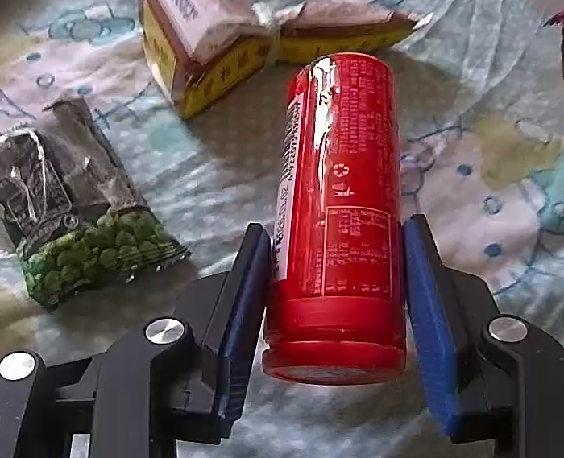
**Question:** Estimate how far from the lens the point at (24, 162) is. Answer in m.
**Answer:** 0.144

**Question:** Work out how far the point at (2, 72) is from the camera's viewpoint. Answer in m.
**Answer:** 0.183

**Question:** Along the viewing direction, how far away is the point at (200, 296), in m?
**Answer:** 0.099

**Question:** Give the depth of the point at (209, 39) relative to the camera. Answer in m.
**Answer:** 0.168

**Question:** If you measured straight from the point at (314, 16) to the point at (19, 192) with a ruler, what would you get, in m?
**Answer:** 0.133

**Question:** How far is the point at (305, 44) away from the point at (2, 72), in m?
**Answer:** 0.134

